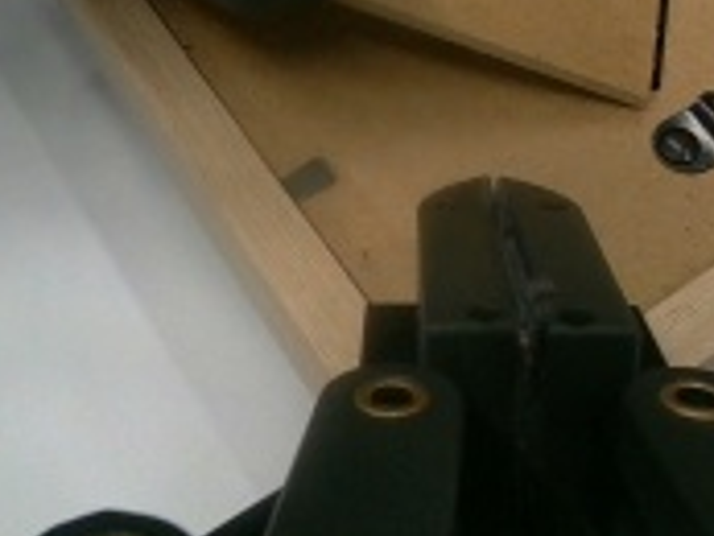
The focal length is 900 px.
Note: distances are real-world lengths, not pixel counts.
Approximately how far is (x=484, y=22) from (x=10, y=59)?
0.100m

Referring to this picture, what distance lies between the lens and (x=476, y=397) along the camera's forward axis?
0.238 feet

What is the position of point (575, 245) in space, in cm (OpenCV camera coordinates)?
(2.0, -0.2, 8.0)

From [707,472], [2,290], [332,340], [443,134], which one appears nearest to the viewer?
[707,472]

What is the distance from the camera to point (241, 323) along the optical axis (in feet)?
0.469

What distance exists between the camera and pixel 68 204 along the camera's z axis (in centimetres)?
15.7

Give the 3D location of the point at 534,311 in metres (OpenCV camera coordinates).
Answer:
(0.014, 0.003, 0.071)

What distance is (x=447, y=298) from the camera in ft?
0.246

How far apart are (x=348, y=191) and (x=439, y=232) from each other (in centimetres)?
4.0

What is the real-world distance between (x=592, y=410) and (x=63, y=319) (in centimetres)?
9.9

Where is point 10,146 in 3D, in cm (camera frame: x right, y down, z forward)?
(-6.2, -2.2, 16.4)

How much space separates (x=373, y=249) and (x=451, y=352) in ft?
0.151

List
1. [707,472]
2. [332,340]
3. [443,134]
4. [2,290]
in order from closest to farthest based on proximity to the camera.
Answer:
[707,472]
[332,340]
[443,134]
[2,290]

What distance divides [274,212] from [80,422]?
46mm

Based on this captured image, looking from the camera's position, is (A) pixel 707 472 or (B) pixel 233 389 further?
(B) pixel 233 389

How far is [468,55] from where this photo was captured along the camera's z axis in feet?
0.437

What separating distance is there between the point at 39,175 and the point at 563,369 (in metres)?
0.118

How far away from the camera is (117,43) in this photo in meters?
0.134

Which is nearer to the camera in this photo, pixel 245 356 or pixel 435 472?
pixel 435 472

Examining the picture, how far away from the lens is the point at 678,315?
0.350 ft

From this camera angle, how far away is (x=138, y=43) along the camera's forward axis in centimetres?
13.4

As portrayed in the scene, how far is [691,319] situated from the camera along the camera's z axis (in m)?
0.106

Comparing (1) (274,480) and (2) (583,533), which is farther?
(1) (274,480)
